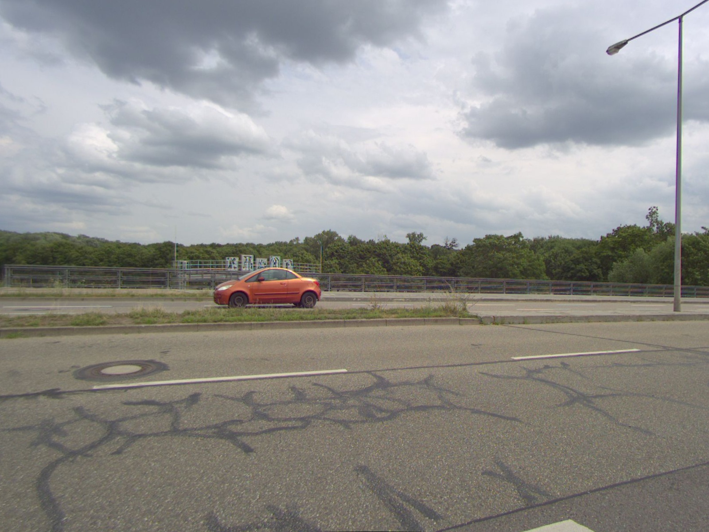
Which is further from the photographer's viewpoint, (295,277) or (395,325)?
(295,277)

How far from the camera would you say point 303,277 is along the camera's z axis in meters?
16.1

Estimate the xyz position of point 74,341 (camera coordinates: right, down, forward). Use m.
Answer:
(-4.47, 1.16, 7.20)

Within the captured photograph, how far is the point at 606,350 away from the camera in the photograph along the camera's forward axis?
25.1ft

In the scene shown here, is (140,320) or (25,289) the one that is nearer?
(140,320)

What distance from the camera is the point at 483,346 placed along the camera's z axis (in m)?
7.67

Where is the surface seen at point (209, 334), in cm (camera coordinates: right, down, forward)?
(-266, 121, 818)

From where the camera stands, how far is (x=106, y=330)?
7.97 meters

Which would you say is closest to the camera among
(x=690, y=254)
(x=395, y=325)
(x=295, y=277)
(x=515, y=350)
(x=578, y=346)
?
(x=515, y=350)

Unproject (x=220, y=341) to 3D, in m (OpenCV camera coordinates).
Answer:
(-2.30, 1.24, 7.63)

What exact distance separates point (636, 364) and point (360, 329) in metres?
5.02

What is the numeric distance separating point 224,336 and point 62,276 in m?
18.4

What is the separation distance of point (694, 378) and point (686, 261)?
202ft

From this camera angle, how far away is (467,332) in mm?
9057

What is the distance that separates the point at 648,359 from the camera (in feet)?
23.3

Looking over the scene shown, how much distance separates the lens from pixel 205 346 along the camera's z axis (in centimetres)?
712

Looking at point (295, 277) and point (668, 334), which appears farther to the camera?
point (295, 277)

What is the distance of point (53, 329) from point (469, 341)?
7317mm

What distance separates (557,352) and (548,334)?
2097mm

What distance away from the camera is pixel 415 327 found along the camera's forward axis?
9.56 metres

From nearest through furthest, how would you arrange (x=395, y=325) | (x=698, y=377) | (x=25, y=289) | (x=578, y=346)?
1. (x=698, y=377)
2. (x=578, y=346)
3. (x=395, y=325)
4. (x=25, y=289)

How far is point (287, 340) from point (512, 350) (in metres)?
3.94

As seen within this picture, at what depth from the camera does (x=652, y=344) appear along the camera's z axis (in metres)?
8.37
